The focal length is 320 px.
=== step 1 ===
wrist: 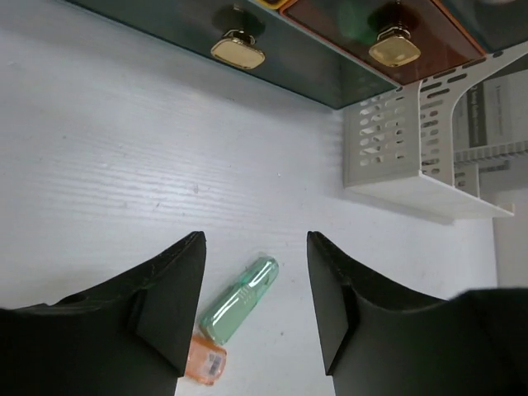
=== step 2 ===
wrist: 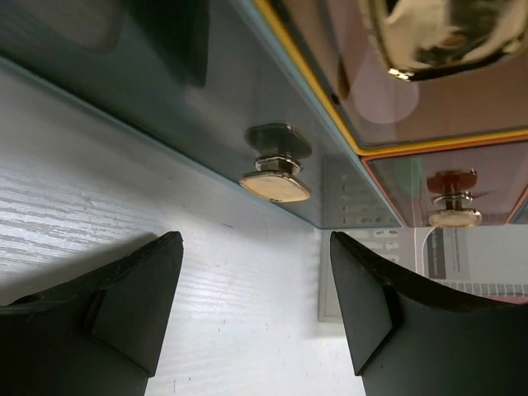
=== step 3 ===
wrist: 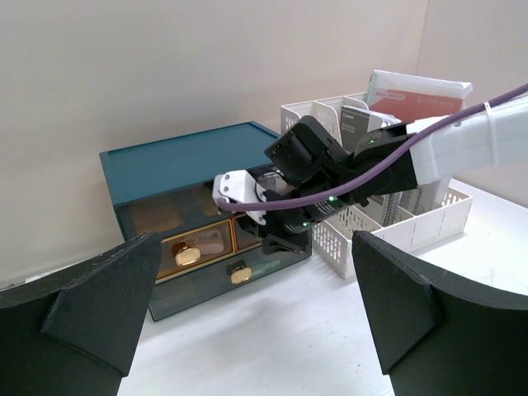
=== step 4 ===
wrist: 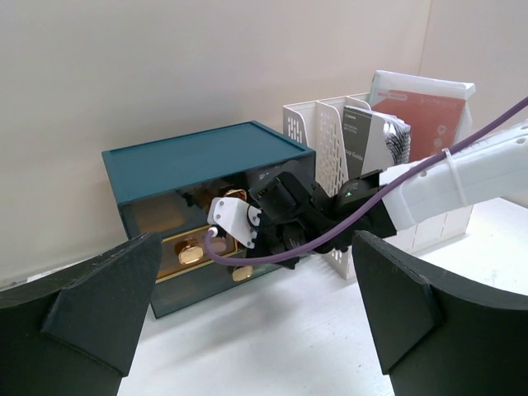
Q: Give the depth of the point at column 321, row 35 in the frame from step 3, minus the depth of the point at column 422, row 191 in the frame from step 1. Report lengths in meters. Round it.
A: 0.39 metres
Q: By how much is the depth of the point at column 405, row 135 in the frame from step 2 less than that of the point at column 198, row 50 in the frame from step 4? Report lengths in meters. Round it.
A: 0.53 metres
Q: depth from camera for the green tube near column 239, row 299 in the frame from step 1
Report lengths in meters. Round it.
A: 0.26 metres
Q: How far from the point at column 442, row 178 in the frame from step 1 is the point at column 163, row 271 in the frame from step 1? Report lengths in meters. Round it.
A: 0.36 metres
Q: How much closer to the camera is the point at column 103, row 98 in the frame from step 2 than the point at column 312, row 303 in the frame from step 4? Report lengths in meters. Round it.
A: 0.45 metres
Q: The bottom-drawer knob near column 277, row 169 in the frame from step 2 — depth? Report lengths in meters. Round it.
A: 0.15 metres
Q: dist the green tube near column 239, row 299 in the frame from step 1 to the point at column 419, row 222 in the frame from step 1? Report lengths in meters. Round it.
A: 0.34 metres
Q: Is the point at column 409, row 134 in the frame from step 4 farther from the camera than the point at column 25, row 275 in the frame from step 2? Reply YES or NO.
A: YES
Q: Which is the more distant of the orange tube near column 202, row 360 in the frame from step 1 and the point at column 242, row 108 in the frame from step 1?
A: the point at column 242, row 108 in the frame from step 1
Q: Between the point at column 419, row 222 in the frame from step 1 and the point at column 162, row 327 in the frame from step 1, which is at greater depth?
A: the point at column 419, row 222 in the frame from step 1
